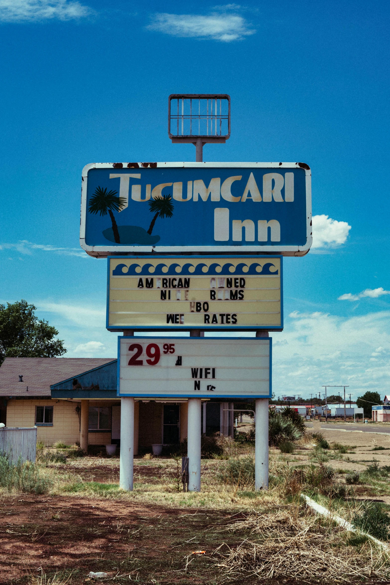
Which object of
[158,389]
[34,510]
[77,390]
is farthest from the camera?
[77,390]

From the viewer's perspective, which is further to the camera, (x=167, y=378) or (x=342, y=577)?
(x=167, y=378)

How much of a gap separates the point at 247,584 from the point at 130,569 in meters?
1.38

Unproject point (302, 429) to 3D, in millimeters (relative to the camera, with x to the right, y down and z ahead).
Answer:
(6518, 8303, 33375)

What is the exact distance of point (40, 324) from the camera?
5241 centimetres

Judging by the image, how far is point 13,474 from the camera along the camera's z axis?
12227 mm

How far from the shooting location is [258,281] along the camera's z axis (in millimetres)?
13094

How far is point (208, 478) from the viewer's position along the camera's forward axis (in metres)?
15.0

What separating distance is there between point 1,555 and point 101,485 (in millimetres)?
6321

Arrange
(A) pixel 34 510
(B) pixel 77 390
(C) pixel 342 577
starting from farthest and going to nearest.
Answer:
(B) pixel 77 390 → (A) pixel 34 510 → (C) pixel 342 577

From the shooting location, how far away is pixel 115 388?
23.7 metres

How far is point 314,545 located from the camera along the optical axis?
24.6 feet

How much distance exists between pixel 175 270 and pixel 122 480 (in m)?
5.11

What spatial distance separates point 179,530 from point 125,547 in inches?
52.2

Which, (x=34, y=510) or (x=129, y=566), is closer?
(x=129, y=566)

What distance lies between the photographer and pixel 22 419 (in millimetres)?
28219

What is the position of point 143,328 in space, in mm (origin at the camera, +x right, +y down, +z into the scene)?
(-1231, 866, 13141)

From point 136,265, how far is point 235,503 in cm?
584

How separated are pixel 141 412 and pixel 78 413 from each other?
3200 mm

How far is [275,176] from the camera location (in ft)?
44.4

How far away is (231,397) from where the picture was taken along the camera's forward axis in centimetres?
1286

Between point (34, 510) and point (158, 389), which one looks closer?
point (34, 510)

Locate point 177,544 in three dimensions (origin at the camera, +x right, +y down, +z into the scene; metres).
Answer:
(-0.24, 3.53, 7.70)
